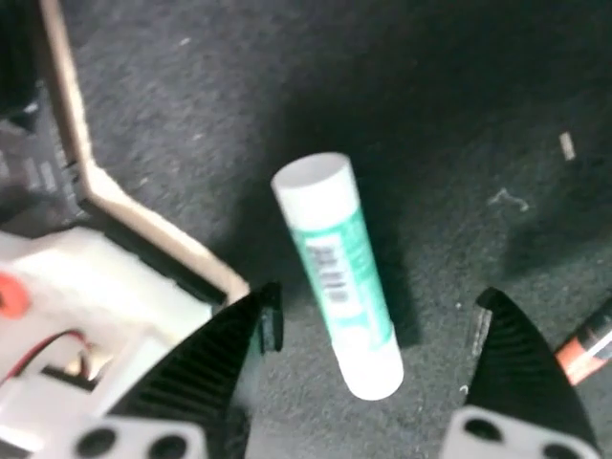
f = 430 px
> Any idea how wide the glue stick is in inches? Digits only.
0.8
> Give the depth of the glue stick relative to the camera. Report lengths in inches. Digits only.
4.6
